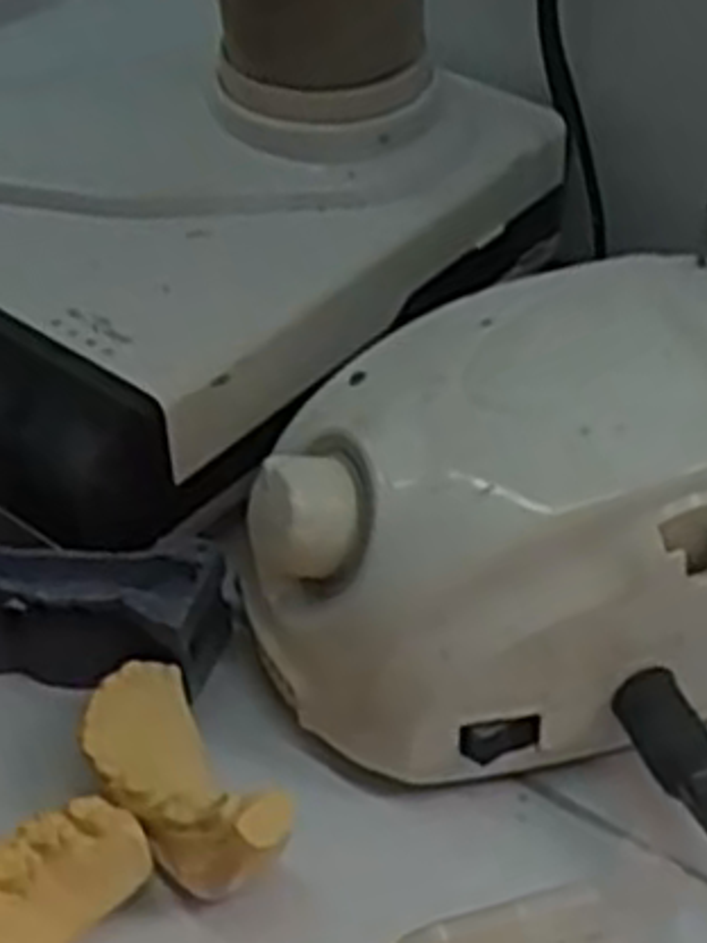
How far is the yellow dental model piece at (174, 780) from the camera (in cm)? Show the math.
Opposite edges: (102, 680), (263, 870)
True size: about 5.7 cm
Size in the image = sqrt((263 - 102)^2 + (870 - 680)^2) = 249 px
Focal length: about 1460 px
Distance = focal length * true size / size in the image = 1460 * 5.7 / 249 = 33.4 cm
